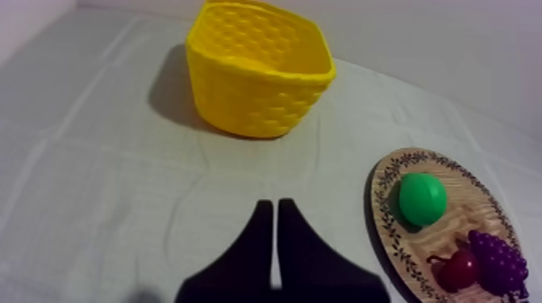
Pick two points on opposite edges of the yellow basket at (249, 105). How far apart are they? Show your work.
Actual span ≈ 17.3 cm
Edge pixels: (186, 47), (322, 93)
Span in the image = sqrt((322 - 186)^2 + (93 - 47)^2) = 144 px
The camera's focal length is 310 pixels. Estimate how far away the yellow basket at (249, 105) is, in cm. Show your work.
Depth = focal length * actual span / span in the image = 310 * 17.3 / 144 = 37.2 cm
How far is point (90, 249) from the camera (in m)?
0.249
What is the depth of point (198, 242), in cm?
29.1
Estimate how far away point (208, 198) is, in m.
0.334
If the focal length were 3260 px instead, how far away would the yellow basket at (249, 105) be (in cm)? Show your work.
Depth = focal length * actual span / span in the image = 3260 * 17.3 / 144 = 391.7 cm
